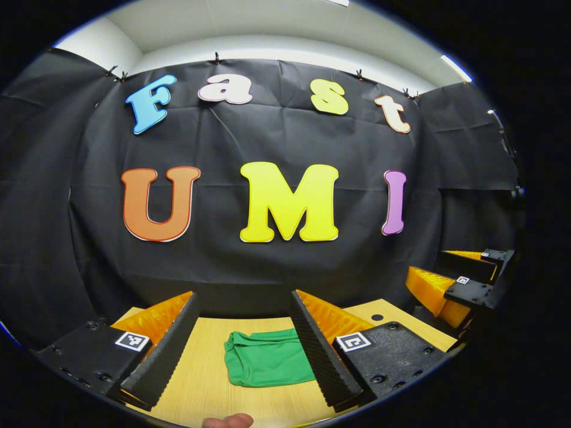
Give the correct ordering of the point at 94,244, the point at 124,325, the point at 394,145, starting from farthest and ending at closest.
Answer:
the point at 394,145, the point at 94,244, the point at 124,325

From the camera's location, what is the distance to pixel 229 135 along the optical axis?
1.913 ft

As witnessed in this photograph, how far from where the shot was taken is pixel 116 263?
45.2 cm

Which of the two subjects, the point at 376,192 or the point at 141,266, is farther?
the point at 376,192

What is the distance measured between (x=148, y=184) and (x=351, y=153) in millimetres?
747

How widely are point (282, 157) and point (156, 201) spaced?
45.5cm

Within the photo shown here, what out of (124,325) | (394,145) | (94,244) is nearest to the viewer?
(124,325)

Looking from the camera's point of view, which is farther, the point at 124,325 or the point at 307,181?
the point at 307,181

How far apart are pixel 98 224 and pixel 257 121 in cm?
71.4

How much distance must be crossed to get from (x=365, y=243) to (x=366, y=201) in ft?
0.557

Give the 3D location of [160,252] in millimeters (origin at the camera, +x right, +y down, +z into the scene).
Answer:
(-400, 144, 508)

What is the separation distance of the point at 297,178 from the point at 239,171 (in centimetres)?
18.9

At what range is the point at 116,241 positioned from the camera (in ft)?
1.505

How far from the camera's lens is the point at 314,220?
2.022 feet

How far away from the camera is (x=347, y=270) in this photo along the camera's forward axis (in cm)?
64.5

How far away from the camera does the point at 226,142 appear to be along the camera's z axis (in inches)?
22.82

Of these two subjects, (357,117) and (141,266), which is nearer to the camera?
(141,266)

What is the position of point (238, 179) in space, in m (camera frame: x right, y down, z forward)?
(-0.145, -0.124, 0.580)

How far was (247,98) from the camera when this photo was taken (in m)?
0.603

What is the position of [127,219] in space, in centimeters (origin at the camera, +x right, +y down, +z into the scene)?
(-52.6, 2.0, 47.8)

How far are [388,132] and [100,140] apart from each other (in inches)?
46.68

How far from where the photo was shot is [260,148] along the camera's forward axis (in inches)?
23.64

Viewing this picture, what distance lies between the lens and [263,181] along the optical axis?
590 millimetres
